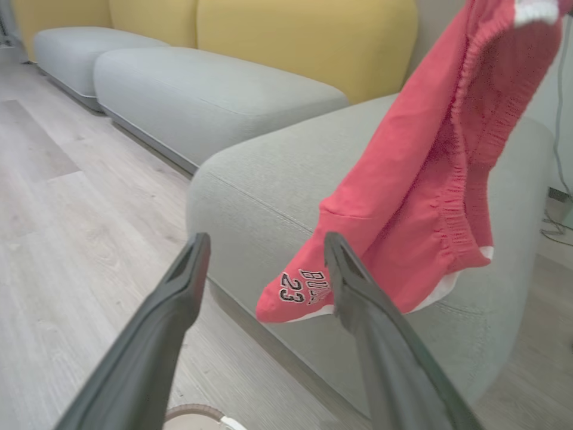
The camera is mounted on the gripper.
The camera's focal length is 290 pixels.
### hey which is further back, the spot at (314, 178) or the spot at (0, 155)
the spot at (0, 155)

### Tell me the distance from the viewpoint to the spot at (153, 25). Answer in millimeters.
1866 millimeters

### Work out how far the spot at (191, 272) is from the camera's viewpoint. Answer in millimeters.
90 millimeters

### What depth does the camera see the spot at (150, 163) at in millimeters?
1192 millimeters

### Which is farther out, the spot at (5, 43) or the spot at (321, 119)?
the spot at (5, 43)

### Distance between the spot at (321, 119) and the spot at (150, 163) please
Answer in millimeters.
799 millimeters

